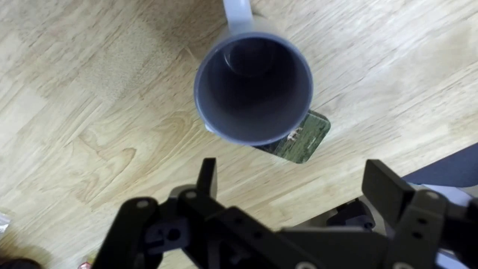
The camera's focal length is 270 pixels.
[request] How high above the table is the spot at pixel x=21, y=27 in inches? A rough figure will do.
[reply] 0 in
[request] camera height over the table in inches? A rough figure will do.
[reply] 12 in
